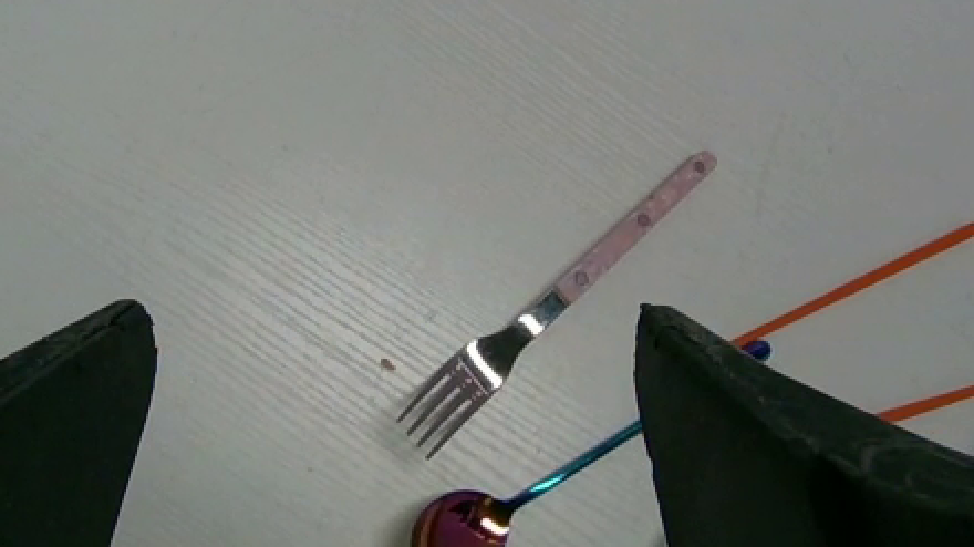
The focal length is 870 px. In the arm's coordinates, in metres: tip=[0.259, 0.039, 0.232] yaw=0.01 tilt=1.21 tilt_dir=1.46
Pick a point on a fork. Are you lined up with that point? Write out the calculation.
Fork: pixel (470, 377)
Where the gripper would land if lowered vertically: (252, 425)
Error right in the picture ≈ 0.093 m
Error up in the picture ≈ 0.023 m
Picture right, in the arm's axes = (cos(yaw), sin(yaw)) = (cos(0.01), sin(0.01)) = (1.000, 0.010)
Picture up, in the arm's axes = (-sin(yaw), cos(yaw)) = (-0.010, 1.000)
Move = error right · picture right + error up · picture up = 0.093 · (1.000, 0.010) + 0.023 · (-0.010, 1.000) = (0.093, 0.024) m
Goal = tip + move = (0.259, 0.039) + (0.093, 0.024) = (0.352, 0.063) m
Distance to move = √(0.093² + 0.024²) = 0.096 m
Lined up (within 0.02 m)? 0.096 ≥ 0.02, so no
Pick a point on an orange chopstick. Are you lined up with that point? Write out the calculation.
Orange chopstick: pixel (957, 238)
Where the gripper would land if lowered vertically: (252, 425)
Error right in the picture ≈ 0.375 m
Error up in the picture ≈ 0.108 m
Picture right, in the arm's axes = (cos(yaw), sin(yaw)) = (cos(0.01), sin(0.01)) = (1.000, 0.010)
Picture up, in the arm's axes = (-sin(yaw), cos(yaw)) = (-0.010, 1.000)
Move = error right · picture right + error up · picture up = 0.375 · (1.000, 0.010) + 0.108 · (-0.010, 1.000) = (0.374, 0.112) m
Goal = tip + move = (0.259, 0.039) + (0.374, 0.112) = (0.633, 0.151) m
Distance to move = √(0.374² + 0.112²) = 0.390 m
Lined up (within 0.02 m)? 0.390 ≥ 0.02, so no
